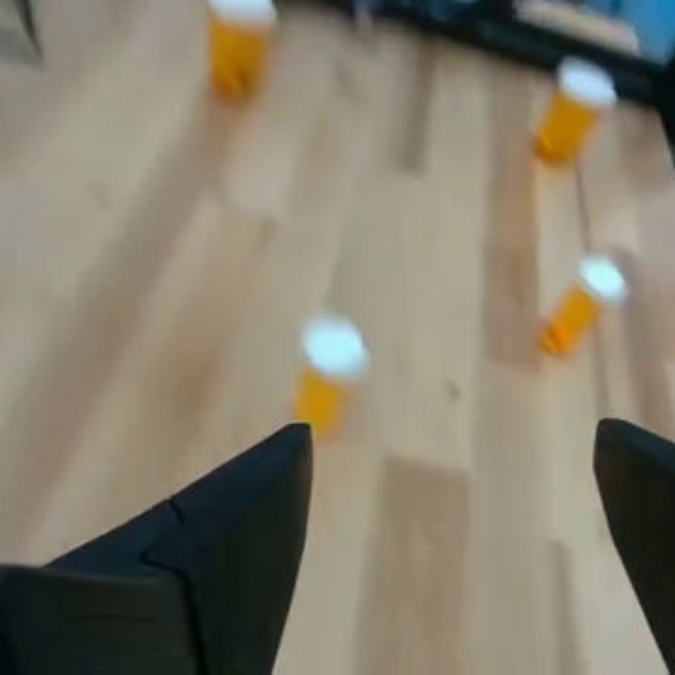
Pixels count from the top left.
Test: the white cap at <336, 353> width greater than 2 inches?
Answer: No
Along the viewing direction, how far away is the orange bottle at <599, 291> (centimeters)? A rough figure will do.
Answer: Maybe 33 centimeters.
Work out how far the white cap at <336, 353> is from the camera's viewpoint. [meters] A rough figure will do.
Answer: It's about 0.26 meters away.
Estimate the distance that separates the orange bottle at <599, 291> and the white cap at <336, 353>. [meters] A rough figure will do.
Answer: It comes to 0.16 meters.
